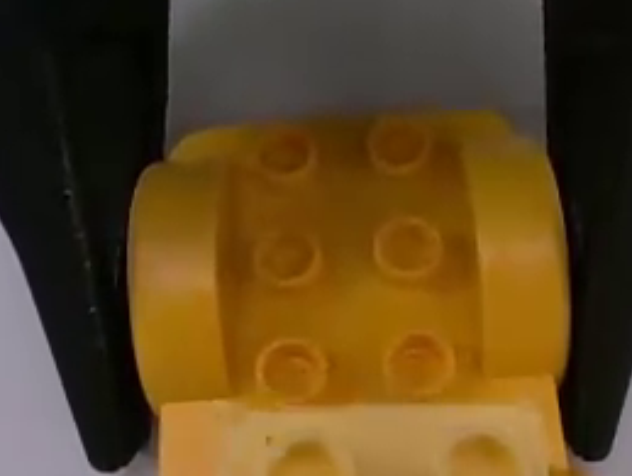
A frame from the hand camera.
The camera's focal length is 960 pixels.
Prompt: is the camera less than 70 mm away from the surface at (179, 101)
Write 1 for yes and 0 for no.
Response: 0

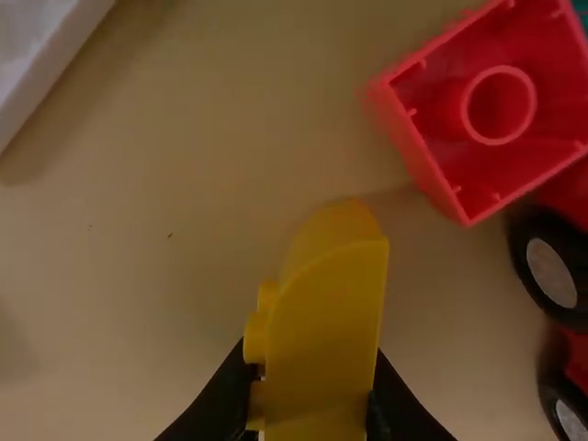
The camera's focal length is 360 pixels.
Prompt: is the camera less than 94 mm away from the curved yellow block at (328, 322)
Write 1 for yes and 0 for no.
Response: 1

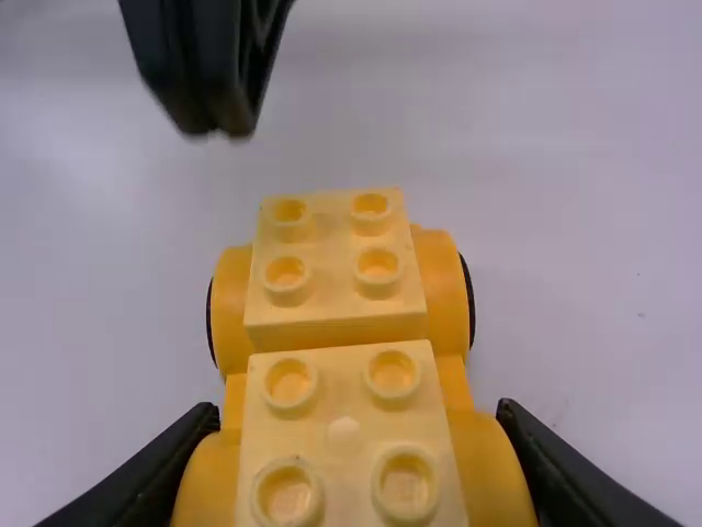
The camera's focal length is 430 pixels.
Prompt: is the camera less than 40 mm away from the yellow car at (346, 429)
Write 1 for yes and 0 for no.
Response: 0

